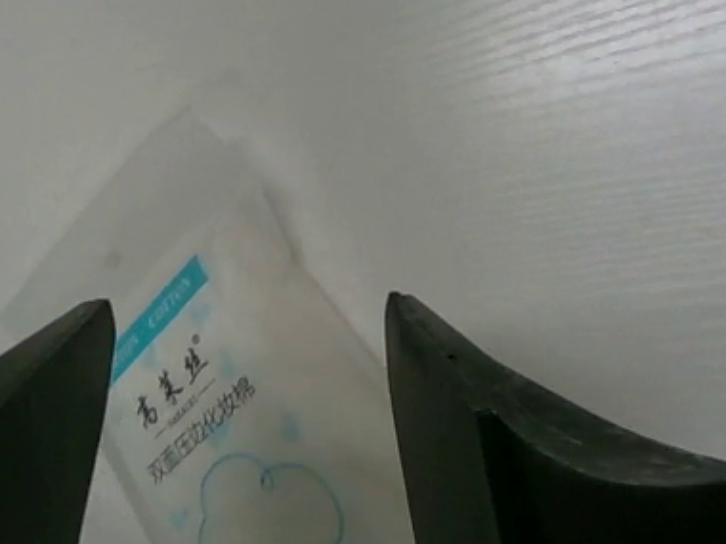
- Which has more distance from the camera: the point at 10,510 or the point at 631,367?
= point at 631,367
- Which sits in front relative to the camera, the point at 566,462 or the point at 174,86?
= point at 566,462
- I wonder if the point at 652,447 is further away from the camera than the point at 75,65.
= no
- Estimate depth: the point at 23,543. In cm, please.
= 9.7
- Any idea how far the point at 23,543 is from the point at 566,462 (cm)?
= 6.9
